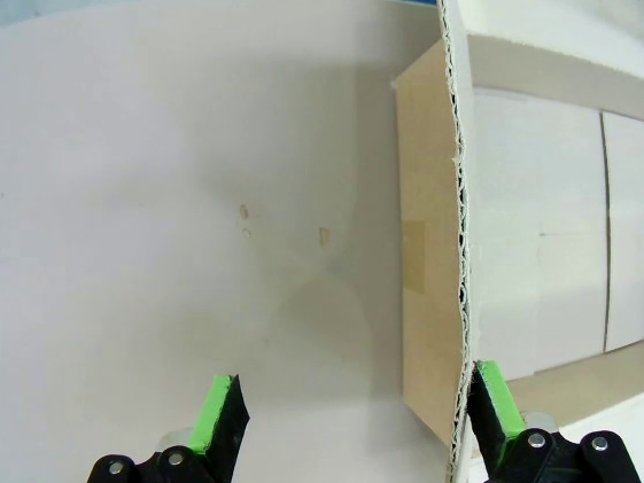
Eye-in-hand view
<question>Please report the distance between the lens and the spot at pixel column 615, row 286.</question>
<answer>It's roughly 34.6cm from the lens.</answer>
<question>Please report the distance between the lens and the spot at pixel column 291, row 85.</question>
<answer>It's roughly 28.5cm from the lens.</answer>
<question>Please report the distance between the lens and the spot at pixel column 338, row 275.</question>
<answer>It's roughly 29.6cm from the lens.</answer>
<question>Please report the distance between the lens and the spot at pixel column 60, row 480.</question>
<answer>It's roughly 25.5cm from the lens.</answer>
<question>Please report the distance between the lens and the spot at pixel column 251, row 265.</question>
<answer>It's roughly 28.4cm from the lens.</answer>
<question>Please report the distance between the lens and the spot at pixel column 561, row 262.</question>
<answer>It's roughly 33.0cm from the lens.</answer>
